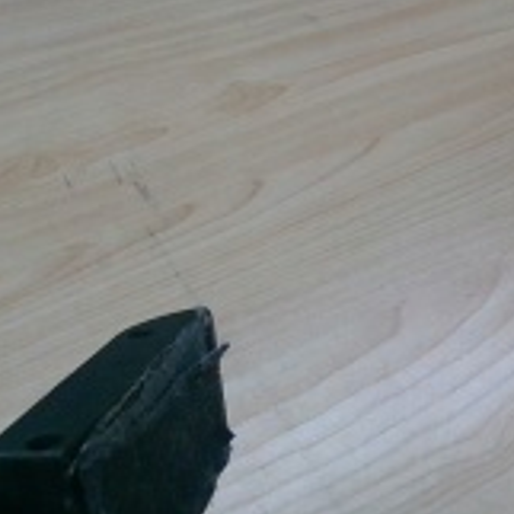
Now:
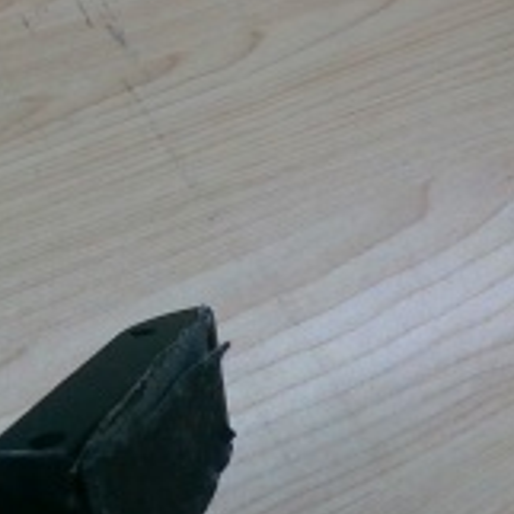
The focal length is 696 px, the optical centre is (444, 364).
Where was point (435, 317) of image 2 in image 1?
[406, 419]
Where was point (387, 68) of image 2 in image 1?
[367, 206]
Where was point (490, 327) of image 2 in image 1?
[452, 425]
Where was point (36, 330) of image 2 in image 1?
hidden
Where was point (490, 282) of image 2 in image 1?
[452, 387]
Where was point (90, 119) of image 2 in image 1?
[120, 262]
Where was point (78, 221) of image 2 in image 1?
hidden
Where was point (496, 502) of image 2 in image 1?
out of view
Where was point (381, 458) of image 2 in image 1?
out of view
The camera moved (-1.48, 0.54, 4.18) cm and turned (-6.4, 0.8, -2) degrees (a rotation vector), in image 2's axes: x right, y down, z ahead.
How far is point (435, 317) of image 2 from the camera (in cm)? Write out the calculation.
In image 1: (406, 419)
Lens distortion: small
Corrected for the turn = (406, 419) rotated by (6.4, -0.8, 2) degrees = (396, 340)
Shift in x = 396 − 435 = -39 px
Pixels from centre = 396 − 444 = -48 px
Depth = (focal length × move right − pixels from centre × move ahead) / shift = (696 × (-1.48) − (-48) × 4.18) / (-39) = (-1030.08 − (-200.64)) / (-39) = -829.44 / (-39) = 21.3 cm
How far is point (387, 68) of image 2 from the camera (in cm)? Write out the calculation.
In image 1: (367, 206)
Lens distortion: small
Corrected for the turn = (367, 206) rotated by (6.4, -0.8, 2) degrees = (362, 119)
Shift in y = 119 − 68 = 51 px
Pixels from centre = 119 − 364 = -245 px
Depth = (focal length × move down − pixels from centre × move ahead) / shift = (696 × 0.54 − (-245) × 4.18) / 51 = (375.84 − (-1024.1)) / 51 = 1399.94 / 51 = 27.4 cm
